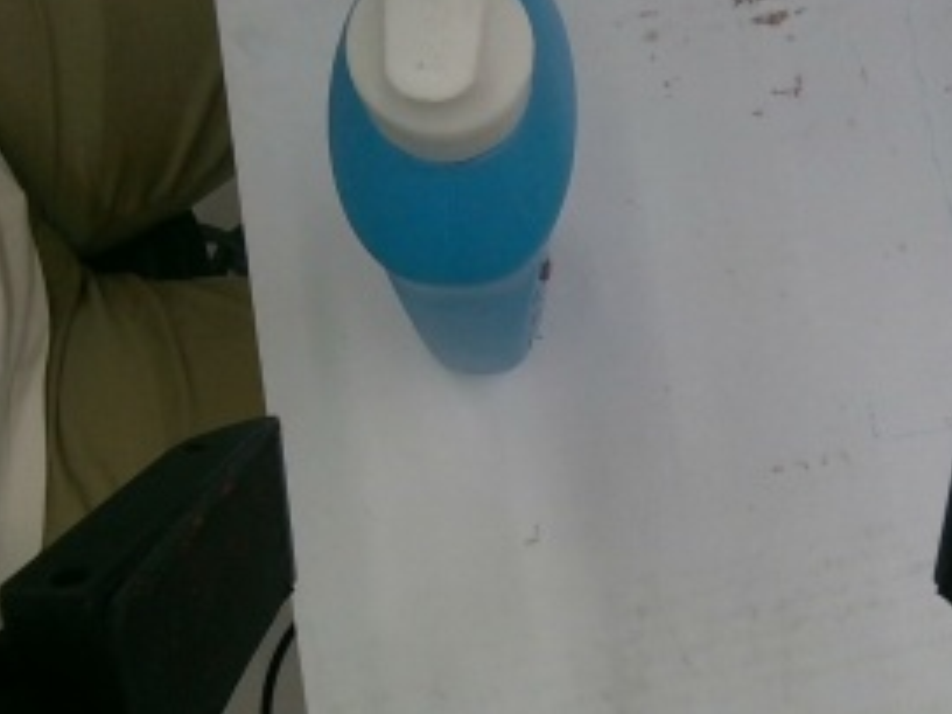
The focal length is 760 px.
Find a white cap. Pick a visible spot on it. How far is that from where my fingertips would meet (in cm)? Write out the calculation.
Where the fingertips would meet: at (600, 453), depth ≈ 11.2 cm
White cap: at (435, 40), depth ≈ 13.2 cm
Forward = object depth - fingertip depth = 13.2 - 11.2 = 2.0 cm
Right of the fingertips ≈ -2.7 cm
Down from the fingertips ≈ -7.1 cm
Total distance = √(forward² + right² + down²) = √(2.0² + (-2.7)² + (-7.1)²) = 7.9 cm
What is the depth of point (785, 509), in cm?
31.9
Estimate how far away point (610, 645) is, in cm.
31.1
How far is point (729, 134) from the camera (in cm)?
33.0
